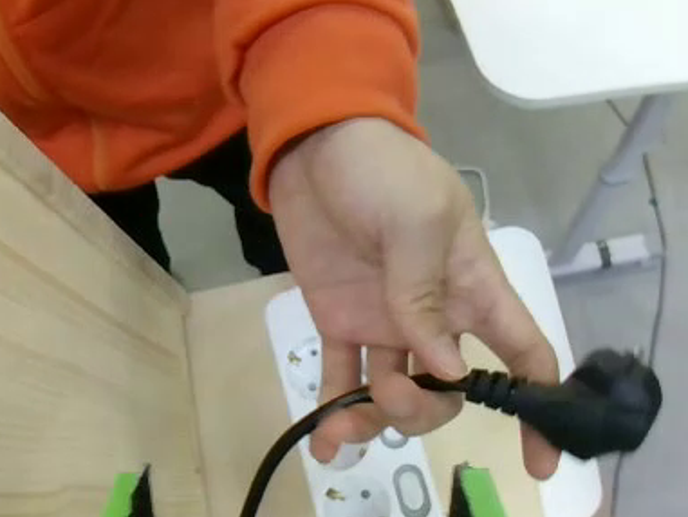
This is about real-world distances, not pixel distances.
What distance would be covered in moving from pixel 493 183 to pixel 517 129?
6.51 inches

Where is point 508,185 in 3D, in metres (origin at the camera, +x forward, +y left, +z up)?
(1.485, -0.383, 0.173)

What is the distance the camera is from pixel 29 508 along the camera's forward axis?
0.604 ft

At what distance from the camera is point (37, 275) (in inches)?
9.06

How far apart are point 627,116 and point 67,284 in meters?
1.57

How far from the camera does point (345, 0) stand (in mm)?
235

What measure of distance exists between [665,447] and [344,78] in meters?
1.31

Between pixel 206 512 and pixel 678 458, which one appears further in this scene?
pixel 678 458

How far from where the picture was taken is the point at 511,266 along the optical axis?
425mm

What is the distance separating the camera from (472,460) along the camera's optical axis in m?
0.39

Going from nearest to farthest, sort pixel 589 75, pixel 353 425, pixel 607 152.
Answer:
pixel 353 425
pixel 589 75
pixel 607 152

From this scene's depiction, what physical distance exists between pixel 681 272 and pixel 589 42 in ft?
3.29

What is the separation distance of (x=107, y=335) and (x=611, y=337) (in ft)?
4.14

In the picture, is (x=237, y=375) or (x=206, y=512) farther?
(x=237, y=375)

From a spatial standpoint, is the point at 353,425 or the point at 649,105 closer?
the point at 353,425

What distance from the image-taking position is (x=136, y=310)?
340 millimetres

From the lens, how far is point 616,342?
133.0 centimetres

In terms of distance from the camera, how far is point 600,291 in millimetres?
1373

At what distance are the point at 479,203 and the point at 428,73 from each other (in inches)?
15.05

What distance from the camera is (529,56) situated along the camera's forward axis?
1.824 feet

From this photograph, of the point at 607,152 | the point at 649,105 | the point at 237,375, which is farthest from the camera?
the point at 607,152

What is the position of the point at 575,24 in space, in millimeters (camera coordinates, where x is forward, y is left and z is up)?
(567, -220, 223)

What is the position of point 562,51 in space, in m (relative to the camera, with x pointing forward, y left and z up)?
(0.556, -0.201, 0.190)
